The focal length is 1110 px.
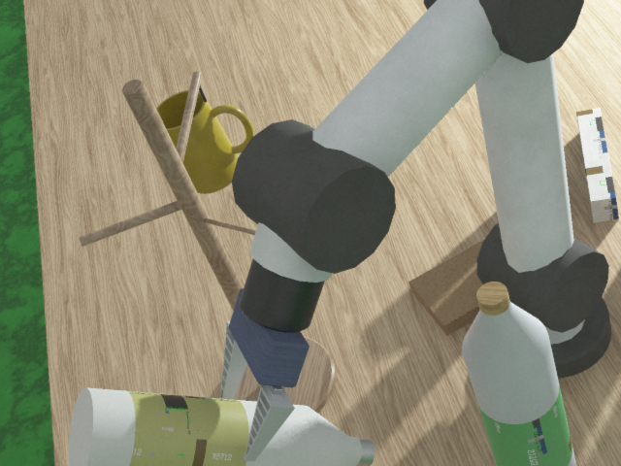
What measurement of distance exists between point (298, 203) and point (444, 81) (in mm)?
183

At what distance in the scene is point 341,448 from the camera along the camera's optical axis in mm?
1146

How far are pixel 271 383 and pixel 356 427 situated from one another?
0.383 meters

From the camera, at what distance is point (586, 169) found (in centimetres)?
154.0

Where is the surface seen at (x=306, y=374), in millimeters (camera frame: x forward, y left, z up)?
(1461, 6, -185)

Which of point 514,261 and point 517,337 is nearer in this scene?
point 517,337

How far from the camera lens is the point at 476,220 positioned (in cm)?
158.9

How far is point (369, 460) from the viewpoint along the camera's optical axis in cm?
117.4

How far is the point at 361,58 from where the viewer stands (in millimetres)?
1946

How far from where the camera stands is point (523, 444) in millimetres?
1171

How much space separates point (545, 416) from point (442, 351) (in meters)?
0.302

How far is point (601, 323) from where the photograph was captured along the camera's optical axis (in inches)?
53.40

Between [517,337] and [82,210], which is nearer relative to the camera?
[517,337]

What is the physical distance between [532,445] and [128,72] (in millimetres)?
1239

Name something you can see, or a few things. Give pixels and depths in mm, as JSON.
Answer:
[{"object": "bottle", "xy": [199, 433], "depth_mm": 1066}, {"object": "mug", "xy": [205, 141], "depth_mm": 1311}]

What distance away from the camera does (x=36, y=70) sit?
2.233 meters

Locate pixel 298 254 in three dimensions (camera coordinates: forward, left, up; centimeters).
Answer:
(100.9, 1.1, -2.0)

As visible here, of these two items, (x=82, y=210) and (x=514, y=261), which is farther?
(x=82, y=210)
